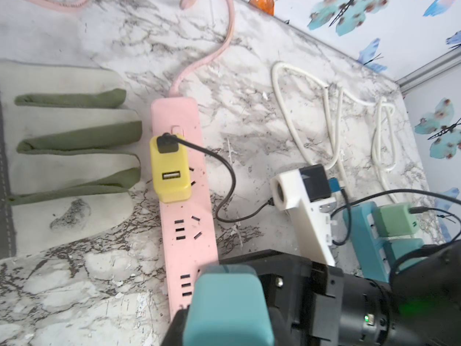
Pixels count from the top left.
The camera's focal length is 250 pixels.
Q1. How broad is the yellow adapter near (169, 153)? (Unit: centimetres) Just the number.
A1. 2.6

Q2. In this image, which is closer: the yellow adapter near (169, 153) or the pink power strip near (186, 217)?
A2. yellow adapter

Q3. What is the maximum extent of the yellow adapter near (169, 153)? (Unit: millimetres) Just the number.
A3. 44

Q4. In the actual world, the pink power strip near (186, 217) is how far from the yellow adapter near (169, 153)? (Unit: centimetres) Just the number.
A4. 5.7

